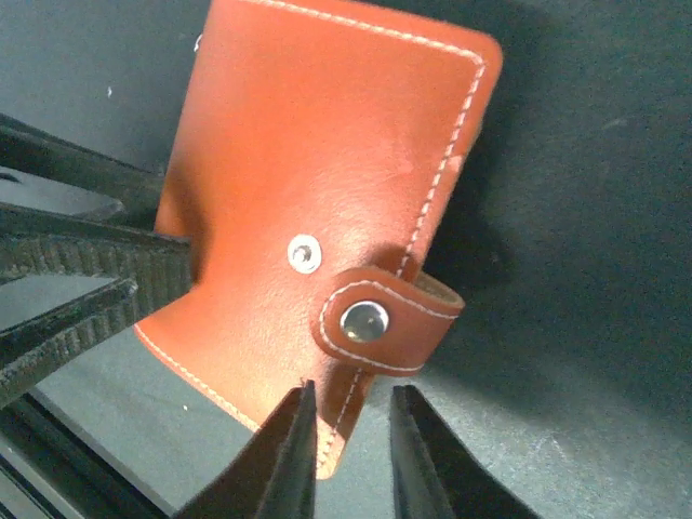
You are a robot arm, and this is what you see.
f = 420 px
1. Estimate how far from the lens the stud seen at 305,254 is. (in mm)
96 mm.
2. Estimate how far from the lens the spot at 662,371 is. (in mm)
92 mm.
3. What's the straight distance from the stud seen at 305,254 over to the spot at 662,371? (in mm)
83 mm.
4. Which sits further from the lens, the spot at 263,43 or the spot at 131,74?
The spot at 131,74.
